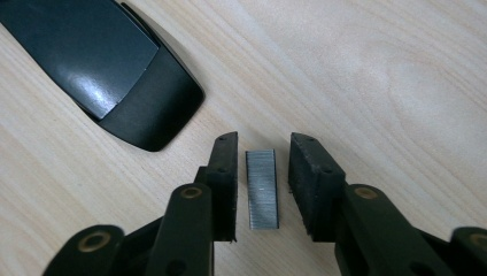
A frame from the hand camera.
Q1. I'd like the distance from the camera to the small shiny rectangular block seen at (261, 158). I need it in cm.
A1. 9.7

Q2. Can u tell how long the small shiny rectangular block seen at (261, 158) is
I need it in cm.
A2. 3.2

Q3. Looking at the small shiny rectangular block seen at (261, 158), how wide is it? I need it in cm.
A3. 1.1

